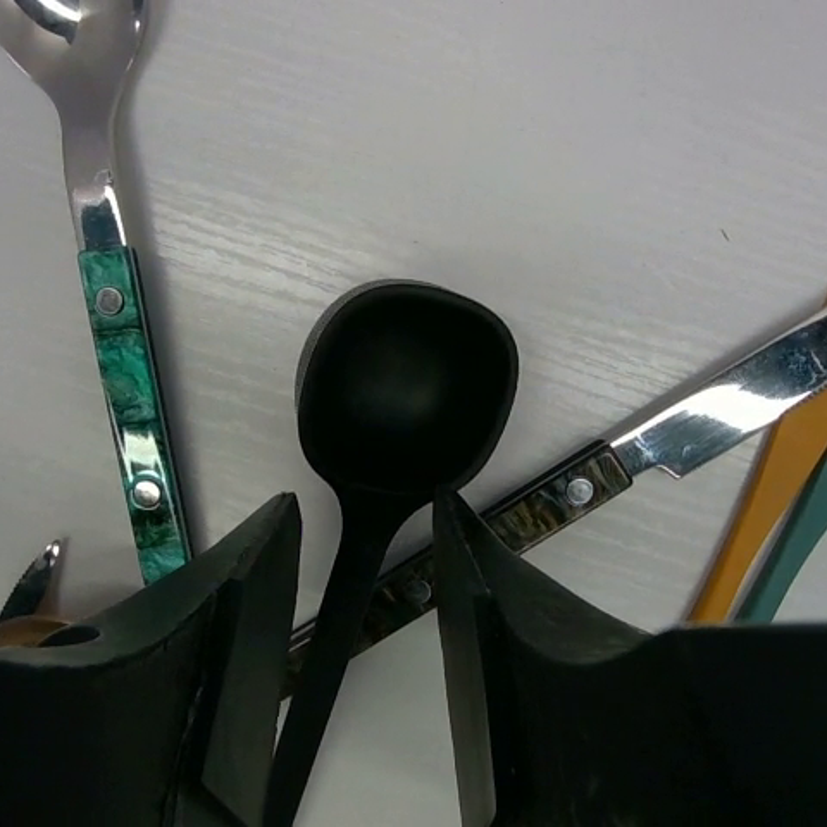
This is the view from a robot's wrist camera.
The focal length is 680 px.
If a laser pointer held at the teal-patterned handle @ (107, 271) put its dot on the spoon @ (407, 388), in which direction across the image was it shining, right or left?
Right.

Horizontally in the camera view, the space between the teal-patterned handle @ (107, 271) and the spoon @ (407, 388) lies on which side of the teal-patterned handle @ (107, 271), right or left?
Right.

